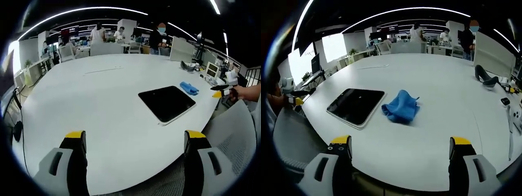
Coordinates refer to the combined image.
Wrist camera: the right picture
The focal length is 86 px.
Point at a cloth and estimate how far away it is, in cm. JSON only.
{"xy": [401, 107], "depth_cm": 20.1}
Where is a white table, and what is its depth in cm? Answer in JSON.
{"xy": [444, 122], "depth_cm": 18.5}
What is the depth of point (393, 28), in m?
2.203
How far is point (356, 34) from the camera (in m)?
3.994
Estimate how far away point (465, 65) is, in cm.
54.1
